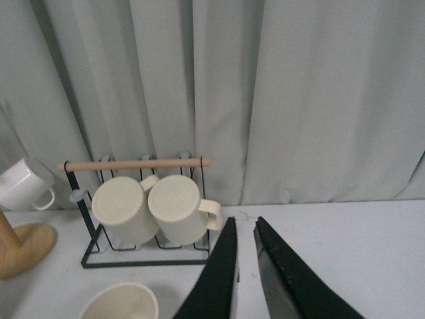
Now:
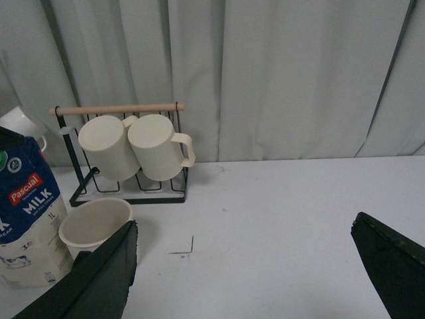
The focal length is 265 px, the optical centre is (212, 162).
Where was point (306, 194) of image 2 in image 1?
[344, 252]
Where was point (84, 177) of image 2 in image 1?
[96, 228]
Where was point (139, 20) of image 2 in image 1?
[158, 67]
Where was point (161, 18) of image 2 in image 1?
[184, 64]
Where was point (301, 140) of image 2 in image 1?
[335, 184]
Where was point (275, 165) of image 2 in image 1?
[304, 211]
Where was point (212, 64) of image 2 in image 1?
[241, 110]
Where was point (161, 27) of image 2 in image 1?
[184, 74]
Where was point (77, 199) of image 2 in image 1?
[89, 259]
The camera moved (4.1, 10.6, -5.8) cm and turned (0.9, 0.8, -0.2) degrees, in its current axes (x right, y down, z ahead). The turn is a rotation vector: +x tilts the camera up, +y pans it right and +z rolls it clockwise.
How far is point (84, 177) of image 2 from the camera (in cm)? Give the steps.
In image 1: (96, 228)
Lens distortion: small
With the camera's turn undone = (96, 228) rotated by (-0.9, -0.8, 0.2) degrees = (91, 232)
Parallax in y = 232 - 177 = 55 px
Pixels from centre = 232 - 162 = 70 px
Depth = (focal length * move down - pixels from centre * move ahead) / parallax = (265 * 10.6 - 70 * (-5.8)) / 55 = (2809 - (-406)) / 55 = 3215 / 55 = 58.5 cm
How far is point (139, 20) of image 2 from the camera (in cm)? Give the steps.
In image 1: (158, 67)
Lens distortion: small
With the camera's turn undone = (158, 67) rotated by (-0.9, -0.8, 0.2) degrees = (155, 71)
Parallax in y = 71 - 20 = 51 px
Pixels from centre = 71 - 162 = -91 px
Depth = (focal length * move down - pixels from centre * move ahead) / parallax = (265 * 10.6 - (-91) * (-5.8)) / 51 = (2809 - 527.8) / 51 = 2281.2 / 51 = 44.7 cm
